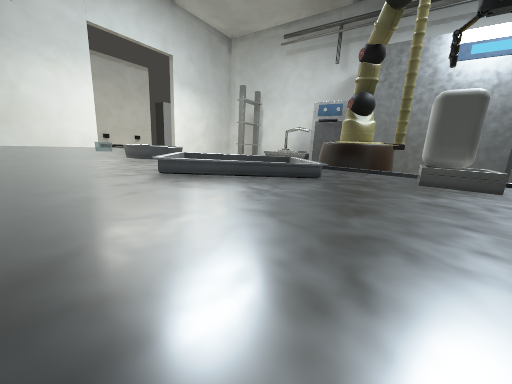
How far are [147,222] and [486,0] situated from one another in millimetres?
894

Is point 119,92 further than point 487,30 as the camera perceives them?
Yes

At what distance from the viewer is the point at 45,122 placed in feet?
8.573

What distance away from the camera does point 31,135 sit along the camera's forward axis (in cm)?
253.5

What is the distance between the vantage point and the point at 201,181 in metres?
0.527

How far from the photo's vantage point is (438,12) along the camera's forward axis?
2.929m

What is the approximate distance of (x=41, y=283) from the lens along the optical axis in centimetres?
13.9

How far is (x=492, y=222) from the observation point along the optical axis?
1.038 ft

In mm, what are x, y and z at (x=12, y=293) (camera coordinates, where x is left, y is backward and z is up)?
(142, -129, -59)

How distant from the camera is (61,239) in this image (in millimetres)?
199

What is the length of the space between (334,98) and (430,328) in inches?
167.25

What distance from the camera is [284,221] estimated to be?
27.7cm

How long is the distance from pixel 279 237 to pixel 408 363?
0.139 meters

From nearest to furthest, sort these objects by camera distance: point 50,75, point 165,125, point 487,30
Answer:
point 487,30
point 50,75
point 165,125

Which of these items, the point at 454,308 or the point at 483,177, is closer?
the point at 454,308

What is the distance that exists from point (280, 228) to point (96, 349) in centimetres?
18.5

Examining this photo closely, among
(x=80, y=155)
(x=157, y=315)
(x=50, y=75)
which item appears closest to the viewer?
(x=157, y=315)

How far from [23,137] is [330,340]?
11.887ft

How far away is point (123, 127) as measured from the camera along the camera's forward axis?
3.917m

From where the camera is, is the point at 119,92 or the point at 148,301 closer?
the point at 148,301

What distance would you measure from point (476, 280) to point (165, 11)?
15.708 feet

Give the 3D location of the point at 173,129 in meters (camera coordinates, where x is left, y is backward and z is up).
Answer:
(1.510, -4.050, 1.144)

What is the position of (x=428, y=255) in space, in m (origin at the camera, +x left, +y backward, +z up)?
(-0.159, -0.204, -0.059)
